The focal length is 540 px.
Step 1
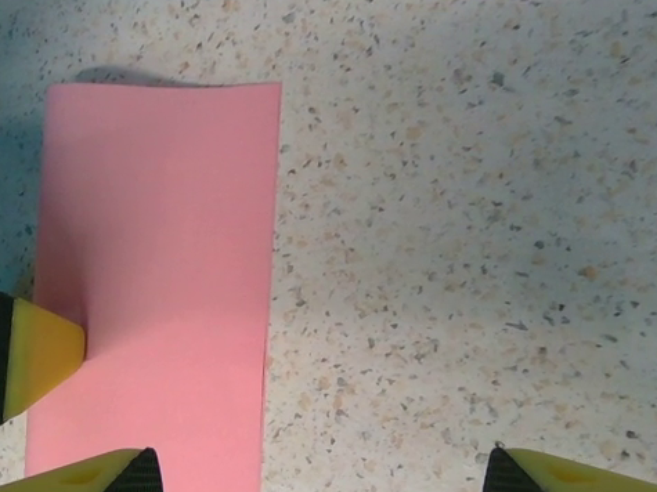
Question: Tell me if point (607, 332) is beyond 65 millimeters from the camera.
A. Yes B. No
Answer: A

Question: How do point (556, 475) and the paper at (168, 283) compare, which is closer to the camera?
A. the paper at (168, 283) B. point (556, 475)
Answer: B

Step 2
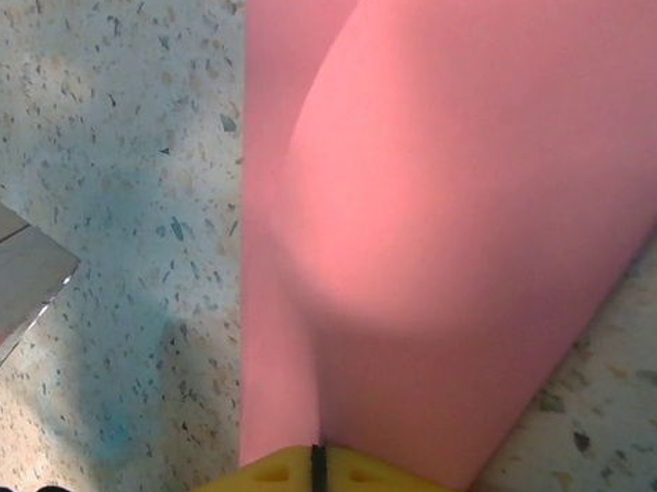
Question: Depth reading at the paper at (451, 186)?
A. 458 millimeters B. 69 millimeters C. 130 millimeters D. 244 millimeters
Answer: B

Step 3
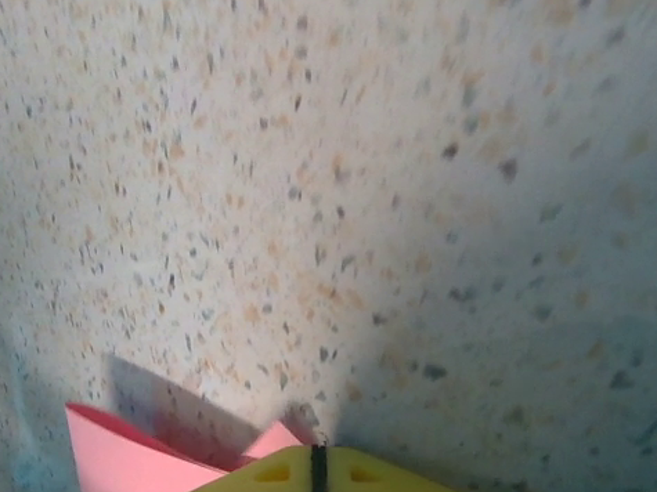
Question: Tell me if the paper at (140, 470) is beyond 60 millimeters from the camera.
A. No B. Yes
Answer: B

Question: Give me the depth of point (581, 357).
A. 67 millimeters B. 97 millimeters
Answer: A

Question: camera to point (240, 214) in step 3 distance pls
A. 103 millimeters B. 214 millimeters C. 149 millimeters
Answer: A

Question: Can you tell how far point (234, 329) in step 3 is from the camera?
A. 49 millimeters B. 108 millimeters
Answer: B

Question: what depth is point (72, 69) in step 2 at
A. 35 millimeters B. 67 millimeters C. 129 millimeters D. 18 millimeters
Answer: C

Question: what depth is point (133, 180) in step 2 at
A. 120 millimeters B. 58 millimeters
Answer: A

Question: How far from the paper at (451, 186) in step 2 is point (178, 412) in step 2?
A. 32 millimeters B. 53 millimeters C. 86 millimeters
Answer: C

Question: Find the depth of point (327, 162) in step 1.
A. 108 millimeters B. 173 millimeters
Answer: B

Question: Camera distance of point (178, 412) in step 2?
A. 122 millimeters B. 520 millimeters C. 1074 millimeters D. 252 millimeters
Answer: A

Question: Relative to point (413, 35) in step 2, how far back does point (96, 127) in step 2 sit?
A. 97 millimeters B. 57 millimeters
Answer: B

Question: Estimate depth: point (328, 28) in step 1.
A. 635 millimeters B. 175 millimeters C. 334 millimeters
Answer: B

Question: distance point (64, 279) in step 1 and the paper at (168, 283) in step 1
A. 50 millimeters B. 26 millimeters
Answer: A

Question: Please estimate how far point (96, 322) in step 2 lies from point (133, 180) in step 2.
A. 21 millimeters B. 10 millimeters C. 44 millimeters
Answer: C

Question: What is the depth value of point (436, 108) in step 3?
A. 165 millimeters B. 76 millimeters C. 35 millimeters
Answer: B

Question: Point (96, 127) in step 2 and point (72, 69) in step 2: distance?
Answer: 16 millimeters

